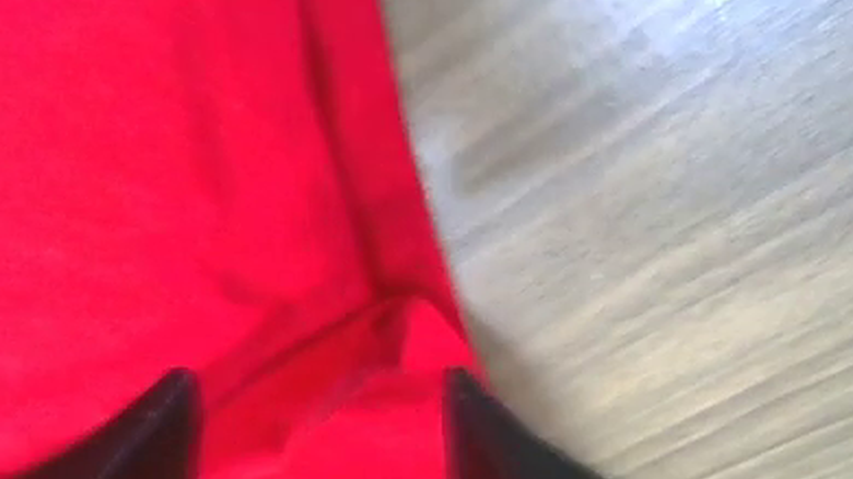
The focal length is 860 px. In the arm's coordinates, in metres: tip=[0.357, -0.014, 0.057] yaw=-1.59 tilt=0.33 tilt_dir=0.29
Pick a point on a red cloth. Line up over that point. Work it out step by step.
Red cloth: at (22, 106)
Spot straight below the gripper: (342, 262)
Error right in the picture ≈ -0.063 m
Error up in the picture ≈ 0.035 m
Picture right, in the arm's axes = (cos(yaw), sin(yaw)) = (cos(-1.59), sin(-1.59)) = (-0.019, -1.000)
Picture up, in the arm's axes = (-sin(yaw), cos(yaw)) = (1.000, -0.019)
Move = error right * picture right + error up * picture up = -0.063 * (-0.019, -1.000) + 0.035 * (1.000, -0.019) = (0.036, 0.062) m
Goal = tip + move = (0.357, -0.014) + (0.036, 0.062) = (0.393, 0.048) m
Distance to move = sqrt(0.036^2 + 0.062^2) = 0.072 m
Lined up before moving (within 0.02 m)? 0.072 >= 0.02, so no
